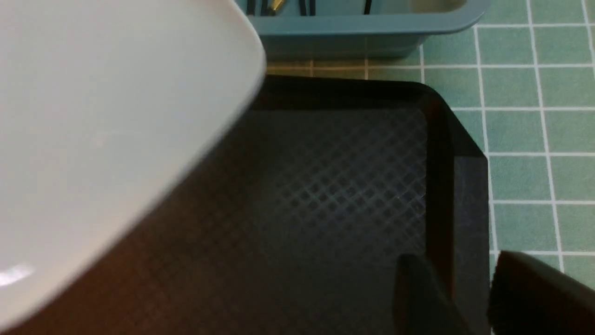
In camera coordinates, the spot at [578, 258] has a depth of 32 cm.
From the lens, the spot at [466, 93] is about 36 cm away.
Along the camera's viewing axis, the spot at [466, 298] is 29 cm out.
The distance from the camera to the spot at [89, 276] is 33 cm.
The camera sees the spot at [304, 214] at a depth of 34 cm.
